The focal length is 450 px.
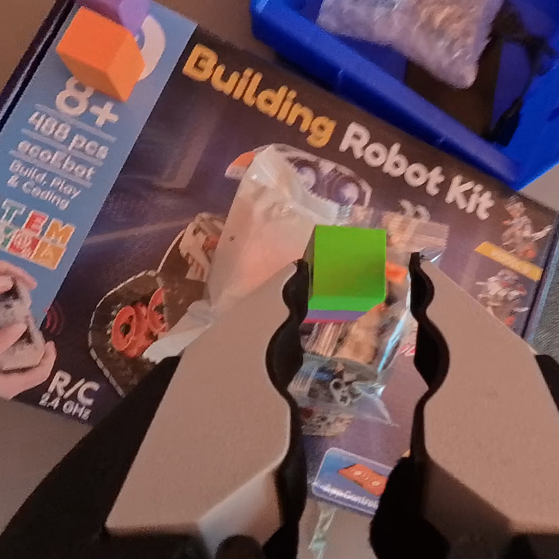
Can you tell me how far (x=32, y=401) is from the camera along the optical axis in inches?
9.56

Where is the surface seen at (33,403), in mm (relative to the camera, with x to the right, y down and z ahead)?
(-116, 63, 243)

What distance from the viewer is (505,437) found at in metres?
0.068

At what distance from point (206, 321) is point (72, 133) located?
0.124 m

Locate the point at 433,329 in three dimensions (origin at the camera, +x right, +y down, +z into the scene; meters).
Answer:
(0.036, 0.012, 0.096)

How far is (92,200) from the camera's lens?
10.21 inches

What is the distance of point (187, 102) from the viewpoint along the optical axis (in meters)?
0.270

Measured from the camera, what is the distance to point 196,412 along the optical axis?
0.269 ft

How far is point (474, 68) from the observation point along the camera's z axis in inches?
11.56

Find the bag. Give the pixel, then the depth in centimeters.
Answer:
(270, 235), 23.0 centimeters

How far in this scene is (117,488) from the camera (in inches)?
2.76

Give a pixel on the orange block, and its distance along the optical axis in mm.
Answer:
(100, 53), 244 mm

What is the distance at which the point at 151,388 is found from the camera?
0.293 ft
